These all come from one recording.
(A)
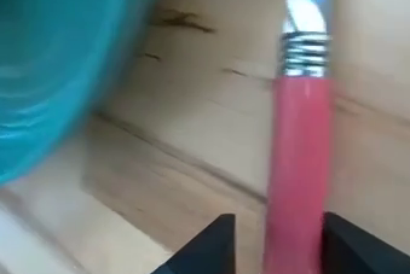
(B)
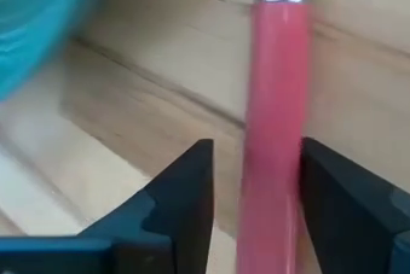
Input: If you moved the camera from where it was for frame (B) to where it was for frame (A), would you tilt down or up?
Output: up
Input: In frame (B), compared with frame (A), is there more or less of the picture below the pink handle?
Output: more
